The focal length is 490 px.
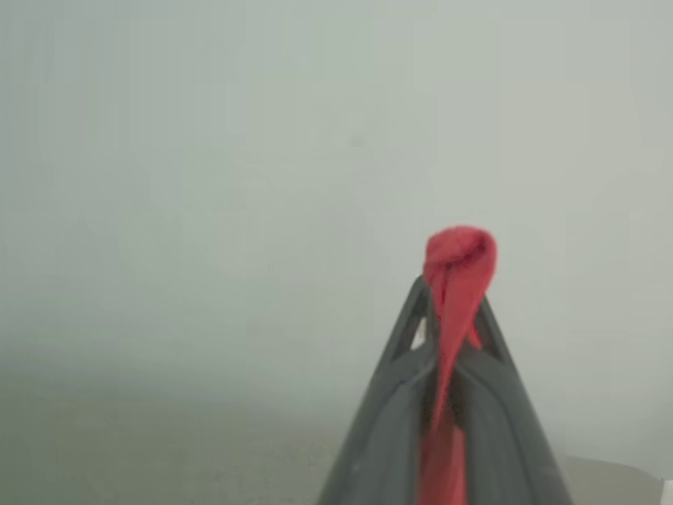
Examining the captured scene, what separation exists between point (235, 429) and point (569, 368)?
0.48 metres

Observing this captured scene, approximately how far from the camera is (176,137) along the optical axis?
17.97 inches

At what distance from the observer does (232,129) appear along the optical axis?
459mm

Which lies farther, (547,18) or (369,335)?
(369,335)

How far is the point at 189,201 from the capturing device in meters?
0.48

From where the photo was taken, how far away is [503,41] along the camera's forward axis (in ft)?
1.49

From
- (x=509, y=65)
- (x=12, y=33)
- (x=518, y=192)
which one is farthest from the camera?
(x=518, y=192)

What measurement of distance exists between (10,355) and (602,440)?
808 mm

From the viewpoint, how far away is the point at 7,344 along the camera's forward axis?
521 mm

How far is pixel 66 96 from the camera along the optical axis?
0.43 metres

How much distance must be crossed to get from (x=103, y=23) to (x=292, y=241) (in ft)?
0.79

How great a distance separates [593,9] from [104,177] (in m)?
0.50

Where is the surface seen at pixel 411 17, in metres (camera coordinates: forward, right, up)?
(0.435, 0.067, 0.217)

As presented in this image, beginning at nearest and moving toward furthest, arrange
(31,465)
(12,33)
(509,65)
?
(31,465) < (12,33) < (509,65)

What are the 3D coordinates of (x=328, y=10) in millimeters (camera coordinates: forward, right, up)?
(425, -7, 211)

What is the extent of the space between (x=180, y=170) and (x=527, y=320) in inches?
17.41

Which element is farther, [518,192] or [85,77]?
[518,192]

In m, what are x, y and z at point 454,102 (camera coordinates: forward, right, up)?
(0.473, 0.117, 0.152)

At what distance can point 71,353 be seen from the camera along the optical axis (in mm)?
534

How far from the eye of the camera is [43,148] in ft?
1.47

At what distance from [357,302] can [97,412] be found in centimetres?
26.1

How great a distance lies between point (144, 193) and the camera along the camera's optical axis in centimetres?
47.4

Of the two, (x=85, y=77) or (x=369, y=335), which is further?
(x=369, y=335)
